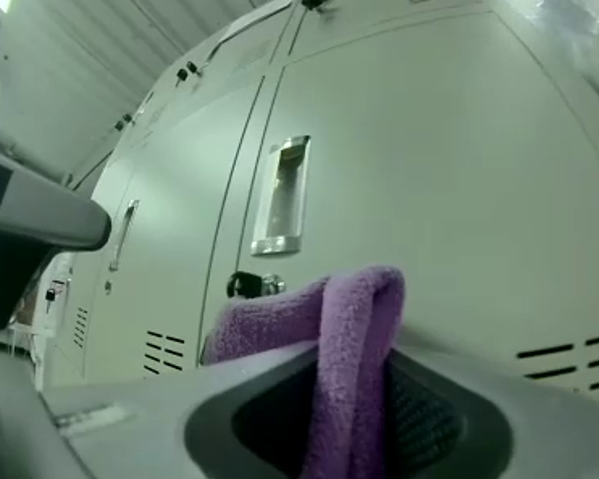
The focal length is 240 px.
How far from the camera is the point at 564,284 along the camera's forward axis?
0.253 feet

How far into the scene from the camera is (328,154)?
0.18 metres

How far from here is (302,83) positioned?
244mm

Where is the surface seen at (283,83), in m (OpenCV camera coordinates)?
(-0.026, -0.187, 0.265)

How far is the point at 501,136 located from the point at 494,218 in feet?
0.20

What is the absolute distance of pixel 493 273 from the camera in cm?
10.0

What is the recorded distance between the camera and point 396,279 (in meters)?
0.09

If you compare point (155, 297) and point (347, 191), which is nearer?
point (347, 191)

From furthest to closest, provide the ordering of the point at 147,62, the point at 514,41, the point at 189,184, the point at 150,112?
the point at 147,62
the point at 150,112
the point at 189,184
the point at 514,41

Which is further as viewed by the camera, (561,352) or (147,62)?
(147,62)

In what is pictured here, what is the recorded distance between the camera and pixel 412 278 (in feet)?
0.40

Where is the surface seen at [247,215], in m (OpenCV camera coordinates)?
(-0.043, -0.020, 0.207)

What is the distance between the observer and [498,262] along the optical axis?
0.10 metres

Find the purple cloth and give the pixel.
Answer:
(339, 371)

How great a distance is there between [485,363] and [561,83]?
0.21 meters

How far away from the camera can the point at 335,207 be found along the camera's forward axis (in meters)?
0.17

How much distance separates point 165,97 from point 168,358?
0.60 meters

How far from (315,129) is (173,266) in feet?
0.62
